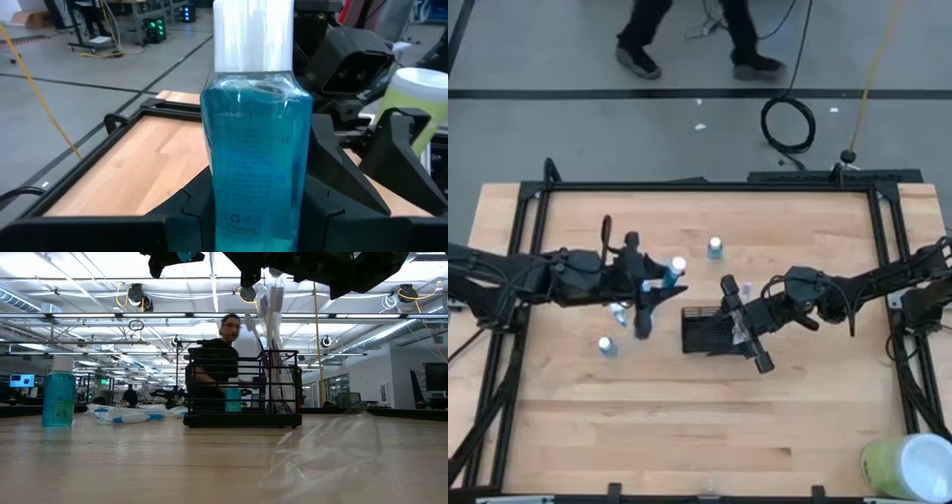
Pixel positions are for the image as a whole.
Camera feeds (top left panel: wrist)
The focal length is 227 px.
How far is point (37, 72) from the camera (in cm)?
325.3
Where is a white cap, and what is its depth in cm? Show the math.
Position in the image: (253, 36)
Edge pixels: (214, 36), (292, 36)
Size in pixels = 292 - 214 = 78 px
True size: about 2.5 cm
Depth = focal length * true size / size in pixels = 227 * 2.5 / 78 = 7.3 cm
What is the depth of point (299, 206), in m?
0.074
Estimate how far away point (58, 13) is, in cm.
477.3
